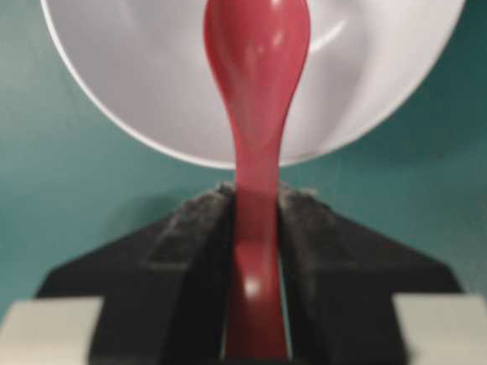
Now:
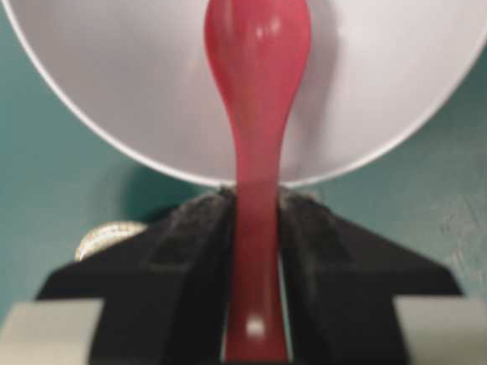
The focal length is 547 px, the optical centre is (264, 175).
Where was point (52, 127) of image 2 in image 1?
[88, 196]
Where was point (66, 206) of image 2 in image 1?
hidden
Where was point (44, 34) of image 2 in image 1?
[94, 69]
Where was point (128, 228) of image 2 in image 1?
hidden
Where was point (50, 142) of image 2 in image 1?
[84, 212]
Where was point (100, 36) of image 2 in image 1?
[140, 83]
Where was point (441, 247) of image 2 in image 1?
hidden
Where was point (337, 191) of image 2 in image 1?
hidden
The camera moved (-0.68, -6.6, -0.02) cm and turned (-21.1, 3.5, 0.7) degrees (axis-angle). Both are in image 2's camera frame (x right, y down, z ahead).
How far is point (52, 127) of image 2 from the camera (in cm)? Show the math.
Same point in image 1: (88, 196)
Lens distortion: small
With the camera's turn undone = (88, 196) rotated by (21.1, -3.5, -0.7) degrees = (38, -12)
Disparity in y = -12 − 127 = -139 px
Pixels from centre = -12 − 175 = -187 px
Depth = (focal length × move down − pixels from centre × move ahead) ÷ disparity = (547 × (-6.6) − (-187) × (-0.02)) ÷ (-139) = (-3610.2 − 3.74) ÷ (-139) = -3613.94 ÷ (-139) = 26.0 cm
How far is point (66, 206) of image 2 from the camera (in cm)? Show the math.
Same point in image 1: hidden, so can't triangulate
Estimated depth ≈ 28.6 cm
